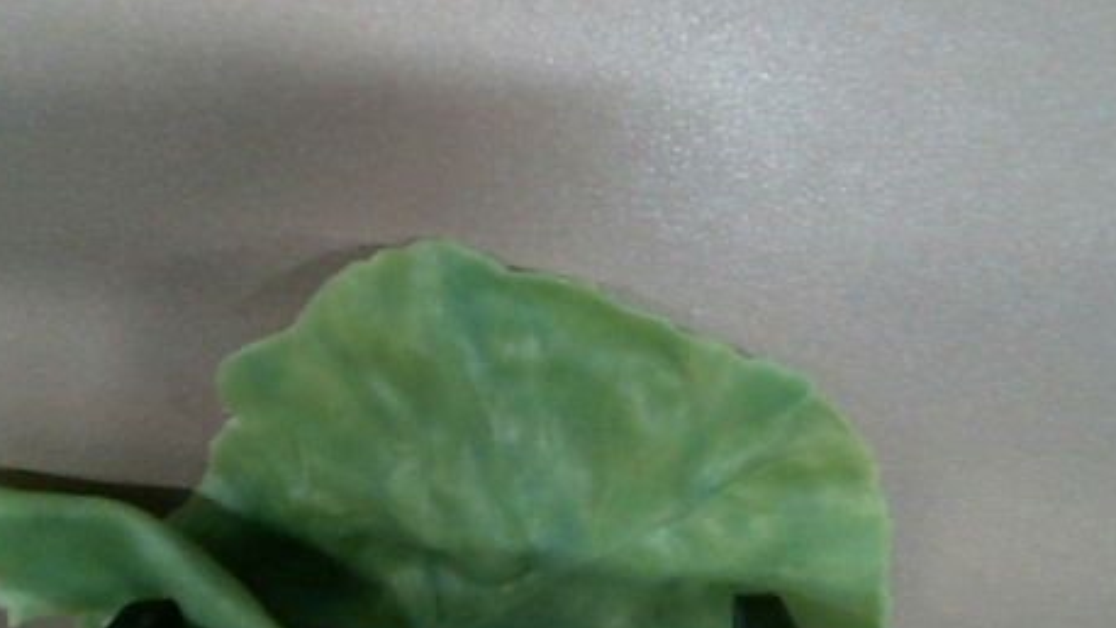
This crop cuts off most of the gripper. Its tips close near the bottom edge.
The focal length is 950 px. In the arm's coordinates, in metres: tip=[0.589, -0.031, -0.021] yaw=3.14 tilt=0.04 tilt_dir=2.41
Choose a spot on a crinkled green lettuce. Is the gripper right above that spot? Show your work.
Crinkled green lettuce: at (469, 539)
Spot straight below the gripper: (457, 612)
Offset right in the picture ≈ 0.003 m
Offset up in the picture ≈ 0.024 m
Picture right, in the arm's axes = (cos(yaw), sin(yaw)) = (cos(3.14), sin(3.14)) = (-1.000, 0.002)
Picture up, in the arm's axes = (-sin(yaw), cos(yaw)) = (-0.002, -1.000)
Move = offset right · picture right + offset up · picture up = 0.003 · (-1.000, 0.002) + 0.024 · (-0.002, -1.000) = (-0.003, -0.024) m
New position = tip + move = (0.589, -0.031) + (-0.003, -0.024) = (0.586, -0.055) m
Distance to move = √((-0.003)² + (-0.024)²) = 0.024 m
Lined up (within 0.02 m)? 0.024 ≥ 0.02, so no
